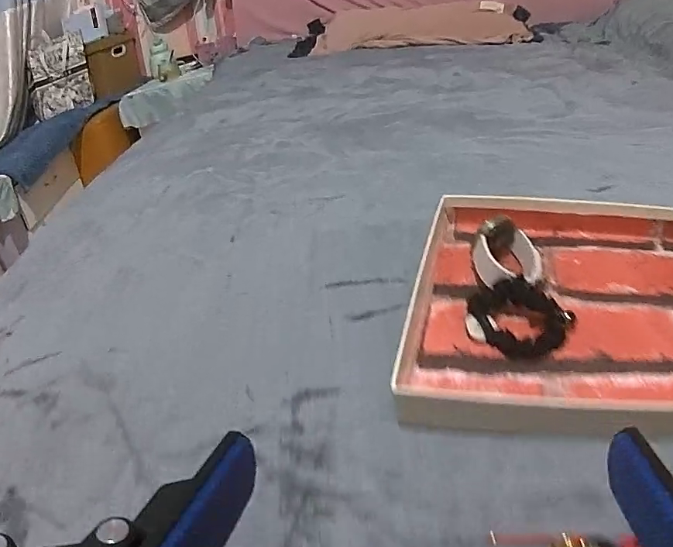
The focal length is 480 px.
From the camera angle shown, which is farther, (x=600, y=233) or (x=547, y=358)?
(x=600, y=233)

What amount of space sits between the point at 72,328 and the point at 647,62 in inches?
54.04

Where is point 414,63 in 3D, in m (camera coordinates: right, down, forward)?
(0.170, -0.507, 1.061)

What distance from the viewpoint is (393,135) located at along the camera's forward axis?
0.668 m

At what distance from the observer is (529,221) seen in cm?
41.9

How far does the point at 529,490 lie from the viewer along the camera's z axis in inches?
8.70

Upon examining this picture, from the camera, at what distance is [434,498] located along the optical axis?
0.230 meters

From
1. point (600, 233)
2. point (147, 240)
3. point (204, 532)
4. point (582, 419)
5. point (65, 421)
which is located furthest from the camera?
point (147, 240)

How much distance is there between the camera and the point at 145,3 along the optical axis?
1708 millimetres

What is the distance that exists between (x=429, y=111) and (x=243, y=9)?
4.227 ft

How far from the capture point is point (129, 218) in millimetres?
590

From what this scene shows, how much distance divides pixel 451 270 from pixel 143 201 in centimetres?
44.7

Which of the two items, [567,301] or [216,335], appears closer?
[567,301]

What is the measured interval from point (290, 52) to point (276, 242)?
1151mm

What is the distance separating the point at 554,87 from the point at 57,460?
0.947 m

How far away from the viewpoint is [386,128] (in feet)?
2.307

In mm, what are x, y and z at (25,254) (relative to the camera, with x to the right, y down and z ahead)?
(-452, -32, 582)

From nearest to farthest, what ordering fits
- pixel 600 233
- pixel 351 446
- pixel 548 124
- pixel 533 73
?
pixel 351 446 → pixel 600 233 → pixel 548 124 → pixel 533 73

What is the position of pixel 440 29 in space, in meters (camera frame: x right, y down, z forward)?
(0.302, -0.795, 1.376)

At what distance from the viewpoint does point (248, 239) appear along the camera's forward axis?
491 mm

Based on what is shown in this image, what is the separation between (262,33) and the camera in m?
1.670

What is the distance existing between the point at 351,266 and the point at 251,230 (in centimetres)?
13.9

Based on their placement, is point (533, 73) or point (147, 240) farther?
point (533, 73)
